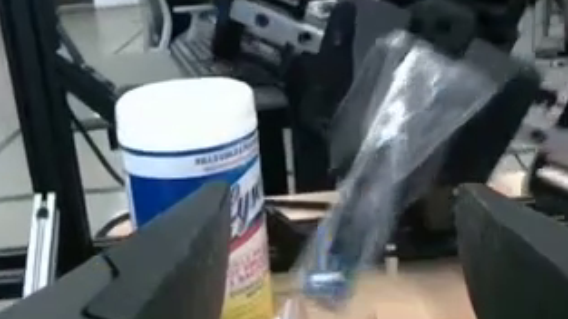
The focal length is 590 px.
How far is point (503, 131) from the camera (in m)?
0.23
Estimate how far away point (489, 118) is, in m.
0.22
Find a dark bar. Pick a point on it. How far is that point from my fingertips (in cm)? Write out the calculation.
Where the fingertips would meet: at (346, 205), depth ≈ 10.9 cm
Dark bar: at (28, 20), depth ≈ 50.3 cm
Forward = object depth − fingertip depth = 50.3 − 10.9 = 39.4 cm
Right of the fingertips ≈ -23.4 cm
Down from the fingertips ≈ -9.1 cm
Total distance = √(forward² + right² + down²) = √(39.4² + (-23.4)² + (-9.1)²) = 46.7 cm
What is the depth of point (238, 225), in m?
0.43
